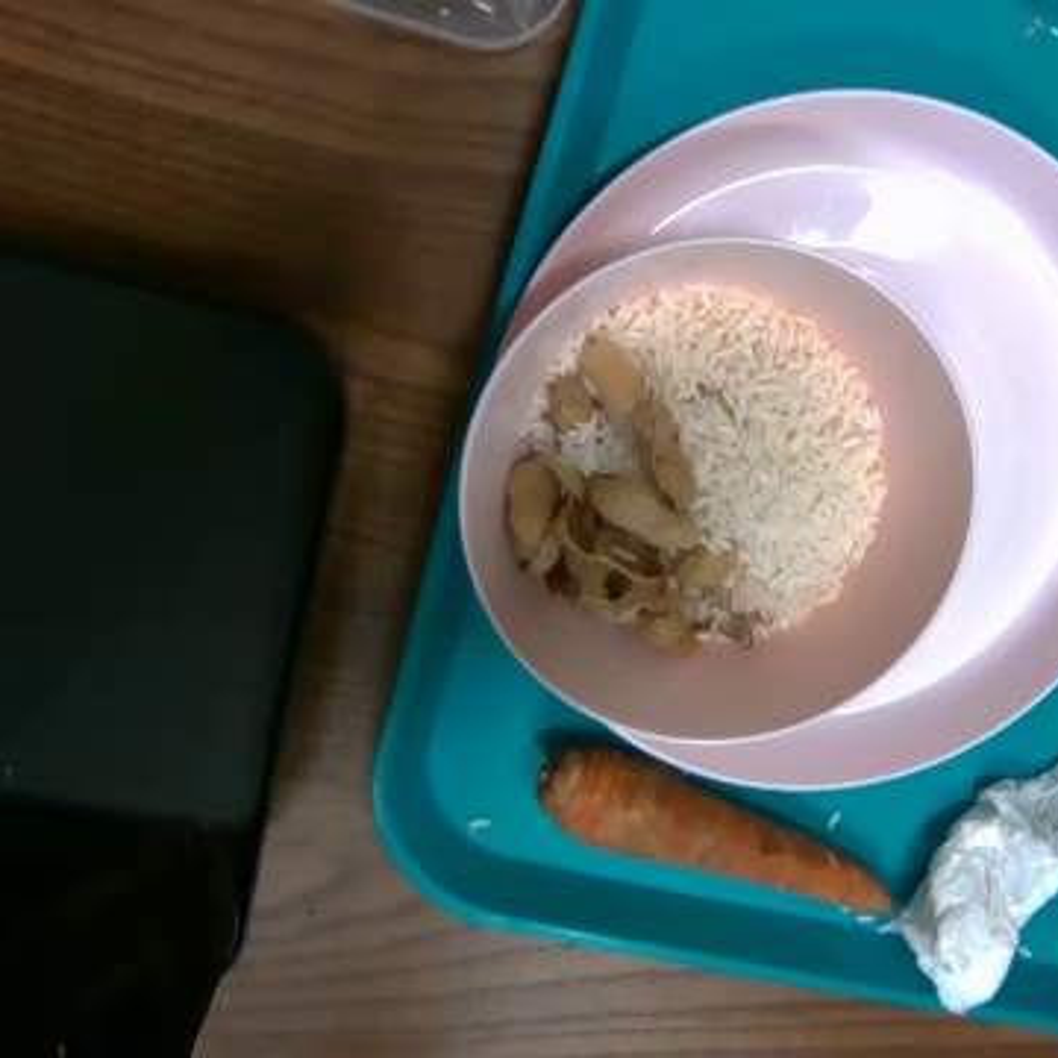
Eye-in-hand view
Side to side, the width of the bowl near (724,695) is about 12.1 centimeters.
